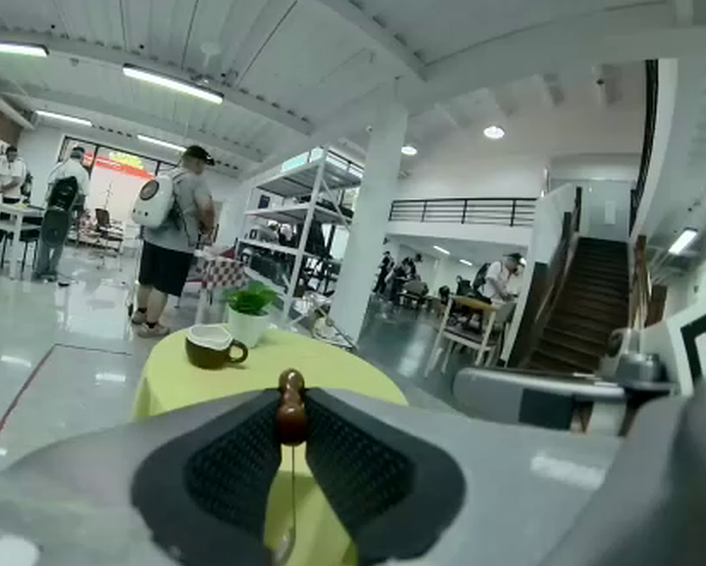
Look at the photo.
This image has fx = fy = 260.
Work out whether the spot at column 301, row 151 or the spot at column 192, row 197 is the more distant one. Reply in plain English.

The spot at column 301, row 151 is further.

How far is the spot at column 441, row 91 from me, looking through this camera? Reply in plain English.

Roughly 1.78 m from the viewpoint.

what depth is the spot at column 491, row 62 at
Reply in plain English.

Estimated at 1.44 m.

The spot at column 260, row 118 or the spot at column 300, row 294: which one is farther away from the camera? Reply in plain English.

The spot at column 260, row 118, by depth.

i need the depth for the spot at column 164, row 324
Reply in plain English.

Estimated at 1.96 m.

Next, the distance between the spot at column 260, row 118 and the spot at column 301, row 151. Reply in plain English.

Around 0.76 m.

